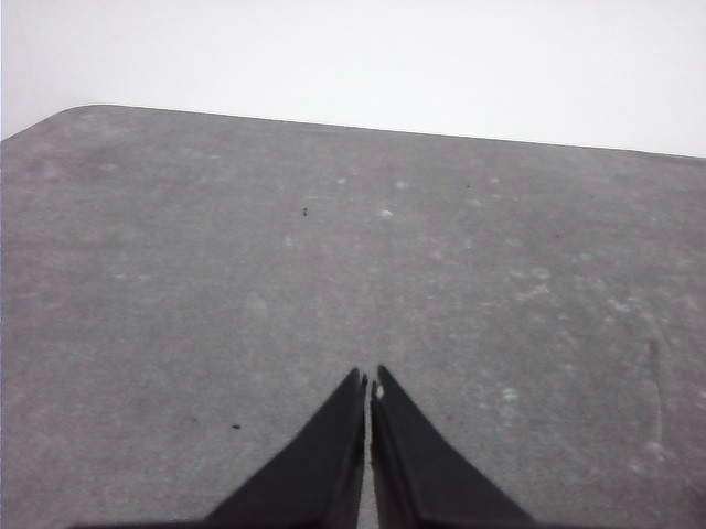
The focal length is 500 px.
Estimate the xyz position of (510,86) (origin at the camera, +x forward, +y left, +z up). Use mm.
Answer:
(668, -190, 235)

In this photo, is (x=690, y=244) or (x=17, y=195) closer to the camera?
(x=17, y=195)

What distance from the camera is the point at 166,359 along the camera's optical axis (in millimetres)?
290

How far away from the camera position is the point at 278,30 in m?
0.633

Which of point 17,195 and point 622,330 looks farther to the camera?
point 17,195

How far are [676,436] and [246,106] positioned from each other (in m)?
0.613

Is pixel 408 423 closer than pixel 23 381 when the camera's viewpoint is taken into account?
Yes

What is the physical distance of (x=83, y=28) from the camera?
63.4 centimetres

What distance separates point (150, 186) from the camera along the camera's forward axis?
1.587ft

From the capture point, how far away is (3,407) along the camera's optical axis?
25.1 cm

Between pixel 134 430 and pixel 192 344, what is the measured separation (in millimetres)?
66

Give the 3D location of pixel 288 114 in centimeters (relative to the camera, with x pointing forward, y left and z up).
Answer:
(69.1, 10.8, 20.6)

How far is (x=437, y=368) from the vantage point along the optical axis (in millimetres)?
303

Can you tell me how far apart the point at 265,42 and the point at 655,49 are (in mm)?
497

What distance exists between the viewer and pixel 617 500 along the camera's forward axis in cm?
23.6

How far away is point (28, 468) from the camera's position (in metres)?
0.224

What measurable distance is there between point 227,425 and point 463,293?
0.643 feet

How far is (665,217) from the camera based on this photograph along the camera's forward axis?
529 mm

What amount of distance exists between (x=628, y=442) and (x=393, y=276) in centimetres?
18.9

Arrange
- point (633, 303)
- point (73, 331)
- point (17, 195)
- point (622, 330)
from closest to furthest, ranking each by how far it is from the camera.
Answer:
1. point (73, 331)
2. point (622, 330)
3. point (633, 303)
4. point (17, 195)

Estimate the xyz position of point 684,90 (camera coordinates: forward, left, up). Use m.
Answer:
(0.667, -0.421, 0.230)

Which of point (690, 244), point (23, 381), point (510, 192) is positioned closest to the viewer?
point (23, 381)

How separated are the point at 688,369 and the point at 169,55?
66.0 centimetres
